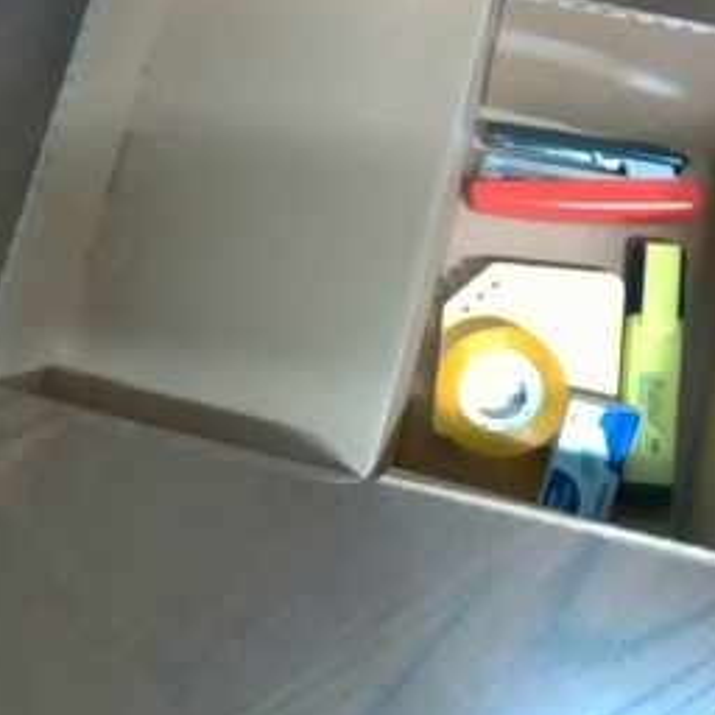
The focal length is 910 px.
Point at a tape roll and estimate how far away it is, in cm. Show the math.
Location: (498, 378)
Opposite edges: (439, 374), (566, 406)
Span in the image = √((566 − 439)² + (406 − 374)²) = 131 px
Actual span ≈ 5.6 cm
Depth = focal length × actual span / span in the image = 910 × 5.6 / 131 = 38.9 cm
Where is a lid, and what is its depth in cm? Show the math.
Location: (233, 227)
Opposite edges: (60, 99), (451, 203)
Span in the image = √((451 − 60)² + (203 − 99)²) = 405 px
Actual span ≈ 15.6 cm
Depth = focal length × actual span / span in the image = 910 × 15.6 / 405 = 35.1 cm
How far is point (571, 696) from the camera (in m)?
0.397
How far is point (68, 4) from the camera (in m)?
0.462
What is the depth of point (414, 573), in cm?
41.0
